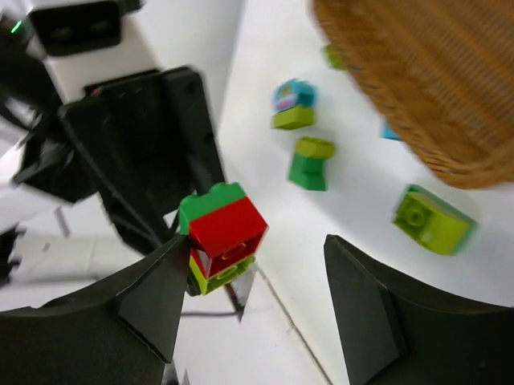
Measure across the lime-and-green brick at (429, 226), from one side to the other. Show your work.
Actual size ≈ 4.1 cm
Edges: (419, 243), (445, 202)
Size in the image = sqrt((445 - 419)^2 + (243 - 202)^2) = 49 px
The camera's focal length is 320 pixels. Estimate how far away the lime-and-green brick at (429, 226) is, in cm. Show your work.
Depth = focal length * actual size / size in the image = 320 * 4.1 / 49 = 26.8 cm
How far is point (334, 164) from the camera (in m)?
0.391
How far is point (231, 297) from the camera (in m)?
0.615
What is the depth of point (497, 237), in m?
0.230
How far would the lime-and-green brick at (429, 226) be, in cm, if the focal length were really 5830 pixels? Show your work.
Depth = focal length * actual size / size in the image = 5830 * 4.1 / 49 = 487.8 cm
